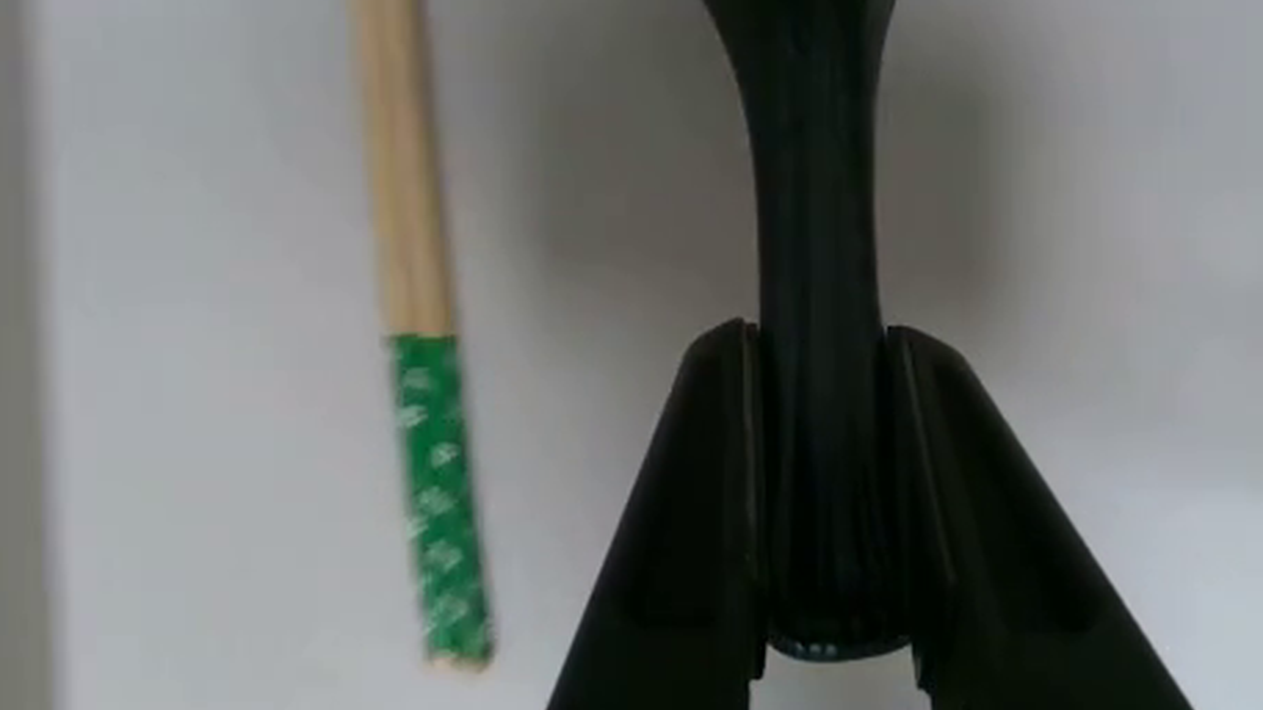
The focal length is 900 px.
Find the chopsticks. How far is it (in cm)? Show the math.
Location: (407, 299)
Edge pixels: (380, 279), (449, 271)
Apparent size = √((449 − 380)² + (279 − 271)²) = 69 px
Actual size ≈ 1.5 cm
Distance = focal length × actual size / apparent size = 900 × 1.5 / 69 = 19.6 cm
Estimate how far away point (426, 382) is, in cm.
19.8
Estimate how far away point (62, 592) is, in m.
0.21
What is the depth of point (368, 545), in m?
0.21
